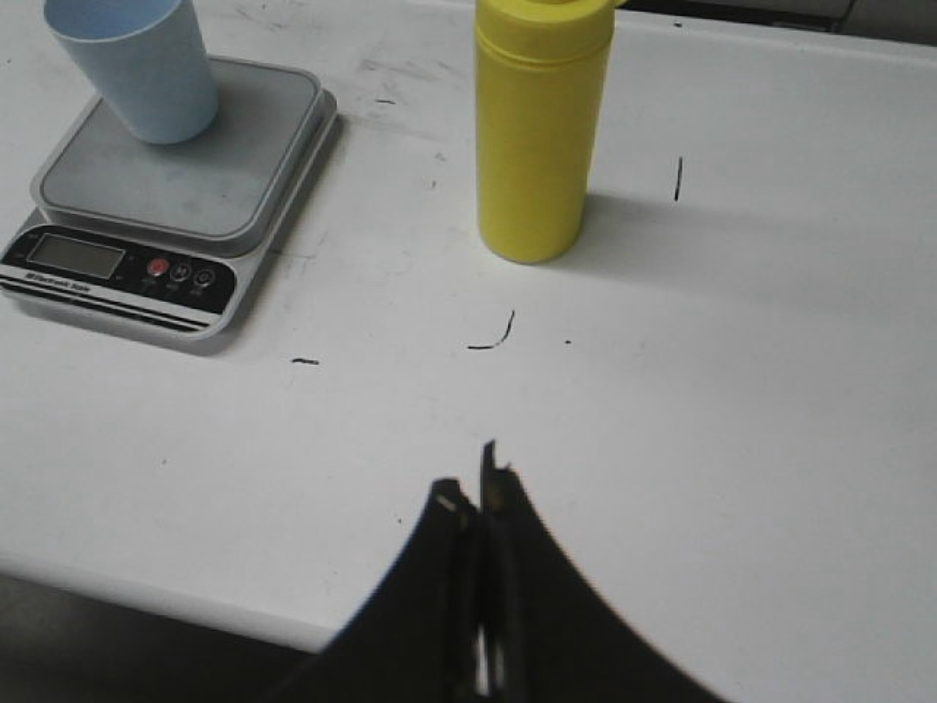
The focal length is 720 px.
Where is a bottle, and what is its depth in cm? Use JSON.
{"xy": [542, 50], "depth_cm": 29.7}
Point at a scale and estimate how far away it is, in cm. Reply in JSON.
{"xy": [144, 240], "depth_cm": 42.7}
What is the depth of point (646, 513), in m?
0.35
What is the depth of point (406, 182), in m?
0.47
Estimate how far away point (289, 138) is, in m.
0.45
